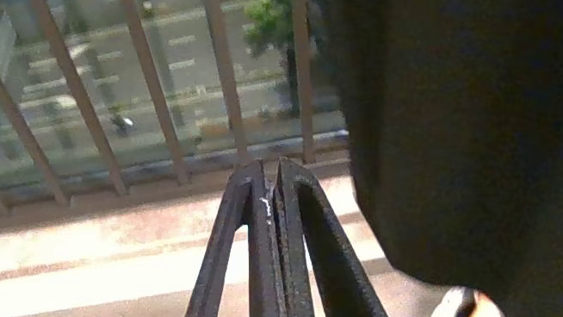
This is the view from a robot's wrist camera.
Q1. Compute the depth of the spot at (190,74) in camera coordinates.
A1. Approximately 97.2 centimetres.

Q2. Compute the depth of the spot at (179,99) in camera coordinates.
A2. Approximately 100.9 centimetres.

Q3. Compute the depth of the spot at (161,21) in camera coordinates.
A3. Approximately 89.0 centimetres.

